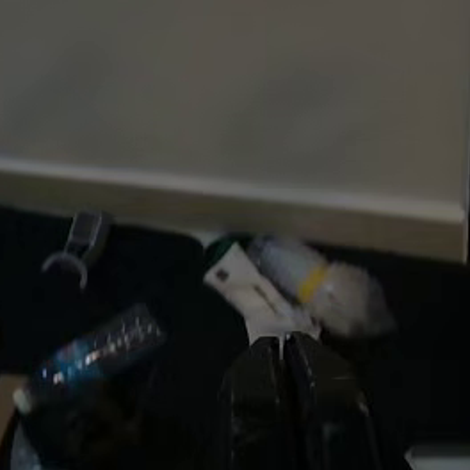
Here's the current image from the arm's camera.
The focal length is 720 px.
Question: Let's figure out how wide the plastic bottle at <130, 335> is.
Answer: 5 cm

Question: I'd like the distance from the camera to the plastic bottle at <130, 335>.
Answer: 80 cm

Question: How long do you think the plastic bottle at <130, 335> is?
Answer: 18 cm

